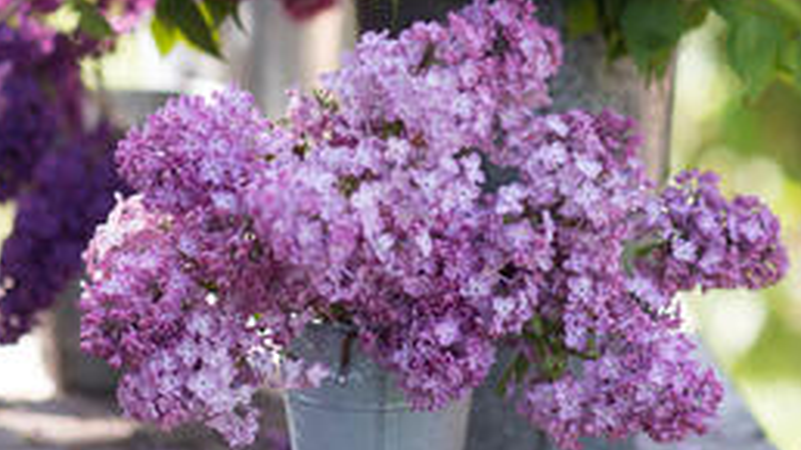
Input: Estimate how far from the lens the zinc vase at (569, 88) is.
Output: Approx. 159.7 centimeters
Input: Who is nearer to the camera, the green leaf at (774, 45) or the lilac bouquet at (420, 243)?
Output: The lilac bouquet
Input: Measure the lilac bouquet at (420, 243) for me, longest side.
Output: Approx. 34.7 centimeters
